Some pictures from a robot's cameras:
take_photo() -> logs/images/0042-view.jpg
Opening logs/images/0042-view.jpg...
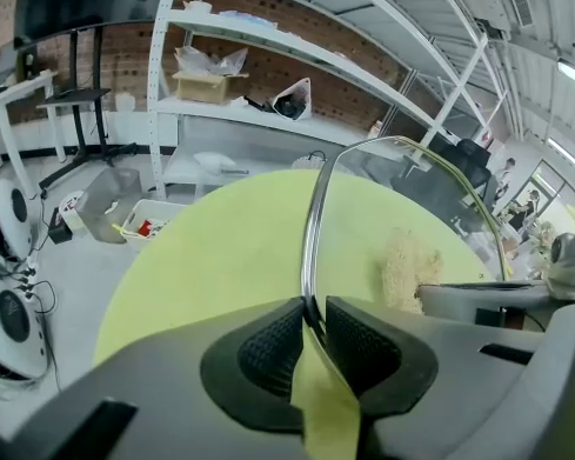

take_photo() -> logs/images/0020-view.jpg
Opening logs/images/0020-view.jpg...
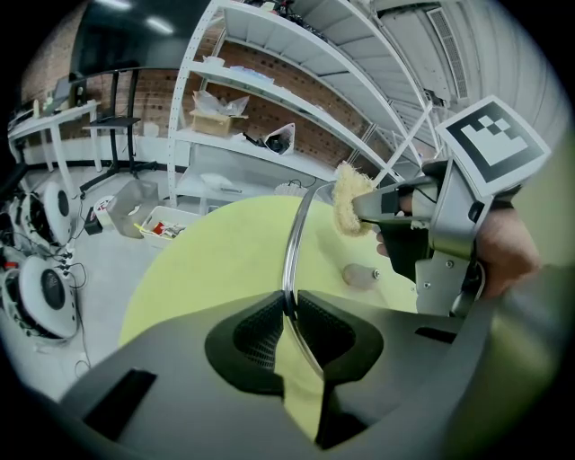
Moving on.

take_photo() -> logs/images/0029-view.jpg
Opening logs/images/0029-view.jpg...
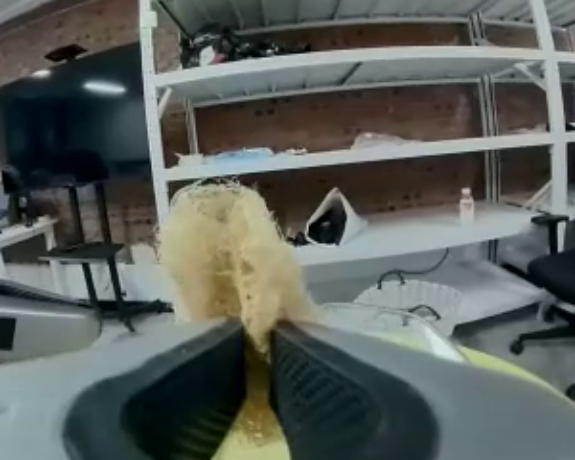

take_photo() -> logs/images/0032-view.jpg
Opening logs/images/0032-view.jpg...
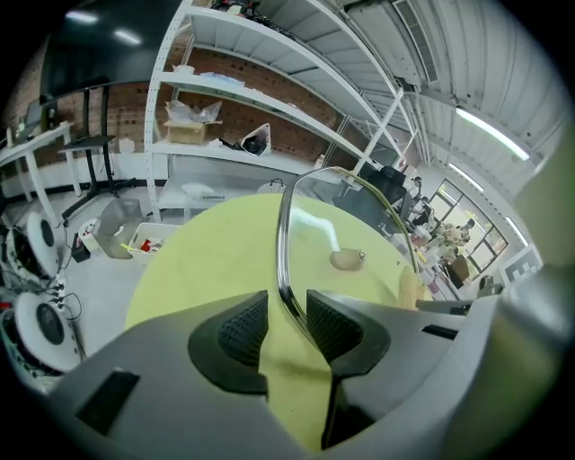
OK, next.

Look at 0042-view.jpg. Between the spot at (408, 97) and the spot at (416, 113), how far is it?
0.88 metres
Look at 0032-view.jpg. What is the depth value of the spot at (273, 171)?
1.75 metres
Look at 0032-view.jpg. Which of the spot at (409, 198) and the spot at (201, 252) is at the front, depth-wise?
the spot at (201, 252)
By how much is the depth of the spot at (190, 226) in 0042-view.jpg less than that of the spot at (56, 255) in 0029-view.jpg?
1.23 metres
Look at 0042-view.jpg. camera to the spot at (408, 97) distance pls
1.42 metres
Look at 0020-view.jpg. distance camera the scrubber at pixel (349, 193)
0.17 metres
